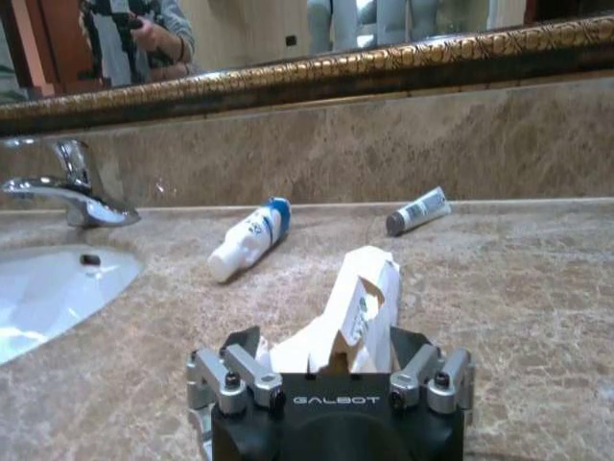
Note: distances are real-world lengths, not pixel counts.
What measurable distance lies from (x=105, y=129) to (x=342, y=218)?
19.66 inches

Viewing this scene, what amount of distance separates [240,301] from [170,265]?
0.456 feet

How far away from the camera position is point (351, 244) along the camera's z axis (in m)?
0.389

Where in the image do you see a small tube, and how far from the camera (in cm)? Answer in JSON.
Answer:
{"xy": [417, 210], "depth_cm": 41.2}

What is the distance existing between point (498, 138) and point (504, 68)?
7.1 cm

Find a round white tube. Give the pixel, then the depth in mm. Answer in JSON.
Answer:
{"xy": [249, 237], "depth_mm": 358}

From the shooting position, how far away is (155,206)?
24.61 inches

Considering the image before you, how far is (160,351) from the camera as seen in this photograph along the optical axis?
0.251 m

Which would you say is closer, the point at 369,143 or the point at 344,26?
the point at 369,143

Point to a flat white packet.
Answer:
[349,311]

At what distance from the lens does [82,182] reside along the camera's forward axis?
0.538m

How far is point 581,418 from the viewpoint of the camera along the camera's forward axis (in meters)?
0.170

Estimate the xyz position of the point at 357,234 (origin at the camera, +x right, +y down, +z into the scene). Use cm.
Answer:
(6.4, -0.2, 41.6)

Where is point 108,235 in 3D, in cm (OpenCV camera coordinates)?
(-33.4, -0.1, 51.9)

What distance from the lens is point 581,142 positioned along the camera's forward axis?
0.426 meters

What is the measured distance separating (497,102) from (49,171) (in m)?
0.863

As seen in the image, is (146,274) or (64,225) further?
(64,225)

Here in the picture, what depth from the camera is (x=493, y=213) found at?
42.9 centimetres

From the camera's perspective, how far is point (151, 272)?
0.382 meters

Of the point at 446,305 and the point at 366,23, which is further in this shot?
the point at 366,23
